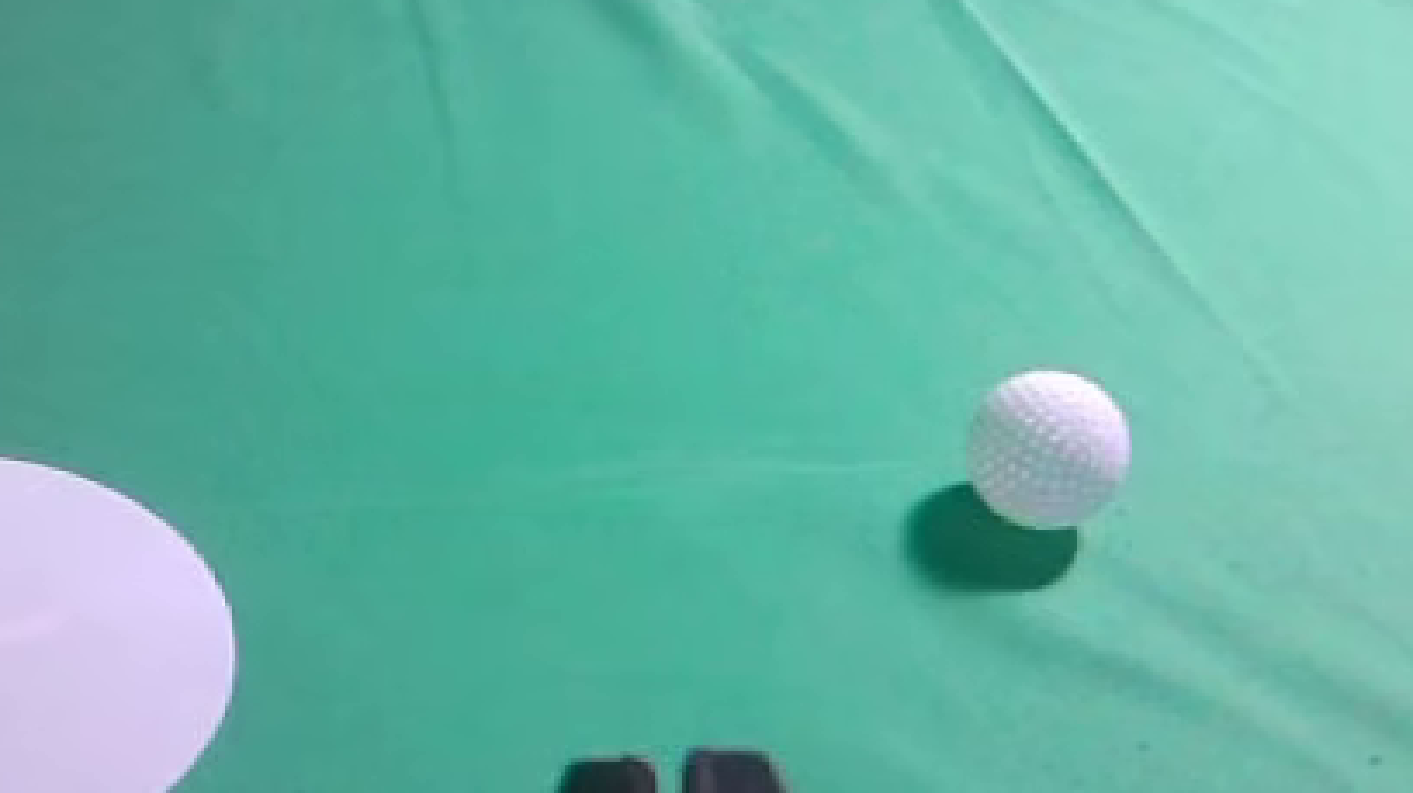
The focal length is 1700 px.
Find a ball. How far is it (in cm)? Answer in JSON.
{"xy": [1051, 441], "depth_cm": 41.2}
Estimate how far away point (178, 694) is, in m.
0.36
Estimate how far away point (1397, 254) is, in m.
0.57
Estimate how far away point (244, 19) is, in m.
0.62
